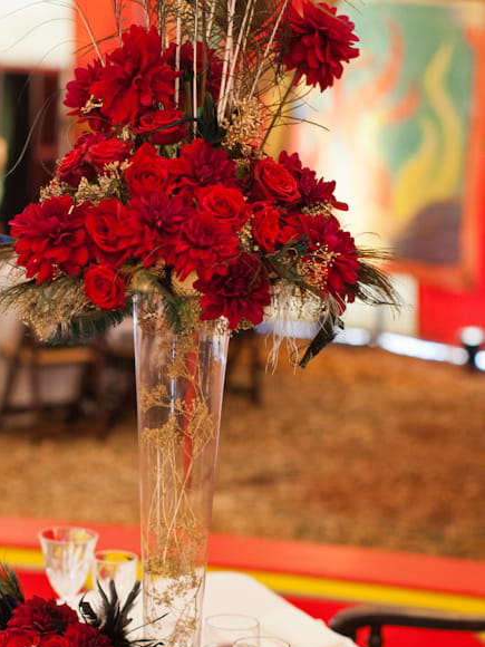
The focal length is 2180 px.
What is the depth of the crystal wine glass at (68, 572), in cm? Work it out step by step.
Opposite edges: (73, 526), (73, 608)
Physical span ≈ 10.5 cm
Apparent span = 608 − 526 = 82 px
Distance from the camera = focal length × physical span / apparent span = 2180 × 10.5 / 82 = 279.1 cm
